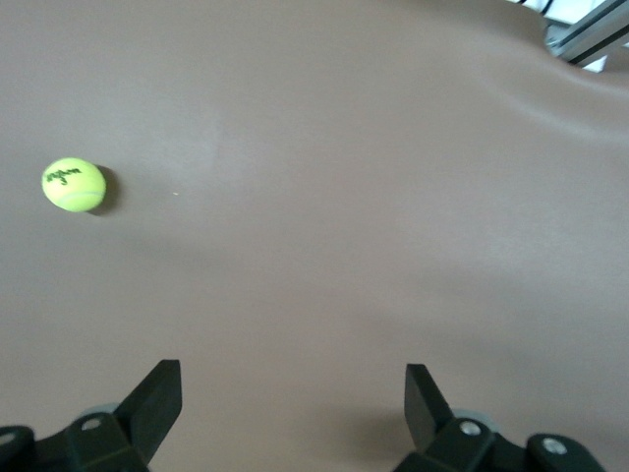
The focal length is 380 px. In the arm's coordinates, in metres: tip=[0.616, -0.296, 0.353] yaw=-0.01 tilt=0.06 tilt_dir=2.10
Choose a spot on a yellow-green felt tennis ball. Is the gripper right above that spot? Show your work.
Yellow-green felt tennis ball: pixel (73, 182)
Spot straight below the gripper: (318, 275)
Offset right in the picture ≈ -0.297 m
Offset up in the picture ≈ 0.125 m
Picture right, in the arm's axes = (cos(yaw), sin(yaw)) = (cos(-0.01), sin(-0.01)) = (1.000, -0.010)
Picture up, in the arm's axes = (-sin(yaw), cos(yaw)) = (0.010, 1.000)
Move = offset right × picture right + offset up × picture up = -0.297 × (1.000, -0.010) + 0.125 × (0.010, 1.000) = (-0.296, 0.128) m
Target = tip + move = (0.616, -0.296) + (-0.296, 0.128) = (0.320, -0.168) m
Distance to move = √((-0.296)² + 0.128²) = 0.322 m
Lined up (within 0.02 m)? 0.322 ≥ 0.02, so no
